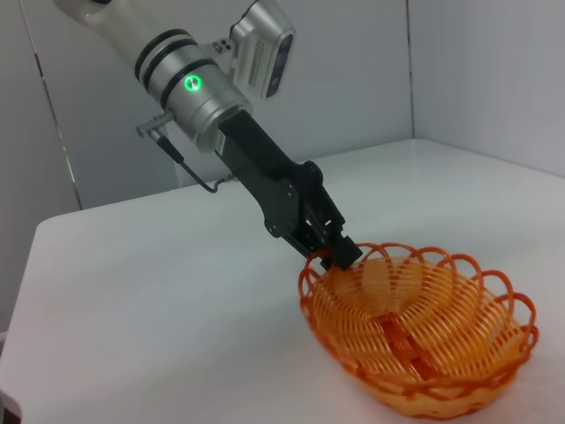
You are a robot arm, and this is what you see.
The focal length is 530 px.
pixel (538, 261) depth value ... 44.2 cm.
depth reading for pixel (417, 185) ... 66.8 cm.
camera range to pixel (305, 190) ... 37.4 cm.
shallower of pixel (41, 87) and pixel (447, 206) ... Pixel (447, 206).
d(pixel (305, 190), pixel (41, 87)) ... 82.2 cm.
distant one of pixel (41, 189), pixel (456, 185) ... Pixel (41, 189).
